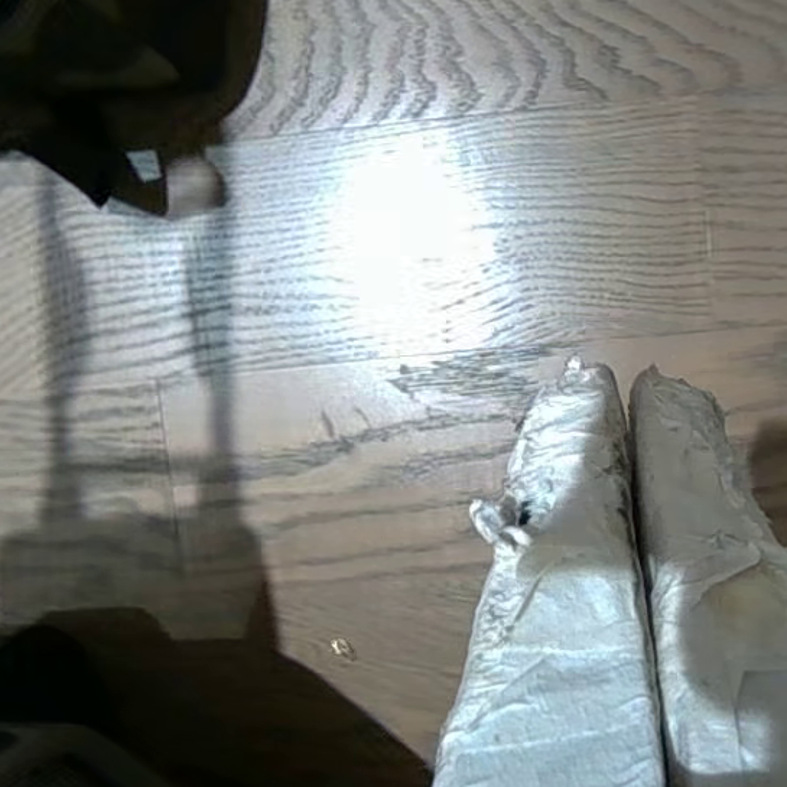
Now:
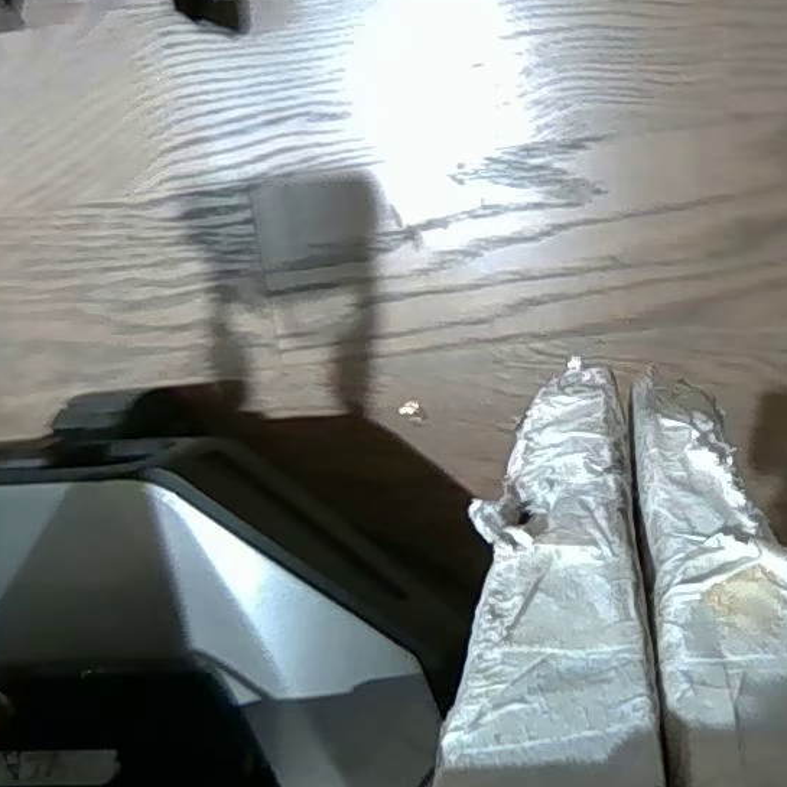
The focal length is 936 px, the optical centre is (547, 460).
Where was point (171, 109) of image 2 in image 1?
[73, 296]
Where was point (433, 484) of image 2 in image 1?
[362, 735]
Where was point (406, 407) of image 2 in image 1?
[334, 645]
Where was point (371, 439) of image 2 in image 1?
[293, 681]
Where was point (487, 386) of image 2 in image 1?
[429, 622]
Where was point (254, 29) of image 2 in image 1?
[176, 212]
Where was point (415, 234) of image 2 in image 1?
[350, 446]
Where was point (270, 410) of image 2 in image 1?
[175, 642]
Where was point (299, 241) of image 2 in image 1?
[215, 450]
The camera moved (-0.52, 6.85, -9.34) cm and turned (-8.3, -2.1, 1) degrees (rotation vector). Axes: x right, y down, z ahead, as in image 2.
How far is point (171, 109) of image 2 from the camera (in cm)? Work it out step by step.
Same point in image 1: (73, 296)
Lens distortion: small
With the camera's turn undone = (73, 296) rotated by (8.3, 2.1, -1) degrees = (95, 164)
Shift in x = 95 - 171 = -76 px
Pixels from centre = 95 - 547 = -452 px
Depth = (focal length * move right - pixels from centre * move ahead) / shift = (936 * (-0.52) - (-452) * (-9.34)) / (-76) = (-486.72 - 4221.68) / (-76) = -4708.4 / (-76) = 62.0 cm
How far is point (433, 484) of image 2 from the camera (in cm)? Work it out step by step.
Same point in image 1: (362, 735)
Lens distortion: small
With the camera's turn undone = (362, 735) rotated by (8.3, 2.1, -1) degrees = (406, 594)
Shift in y = 594 - 484 = 110 px
Pixels from centre = 594 - 460 = 134 px
Depth = (focal length * move down - pixels from centre * move ahead) / shift = (936 * 6.85 - 134 * (-9.34)) / 110 = (6411.6 - (-1251.56)) / 110 = 7663.16 / 110 = 69.7 cm
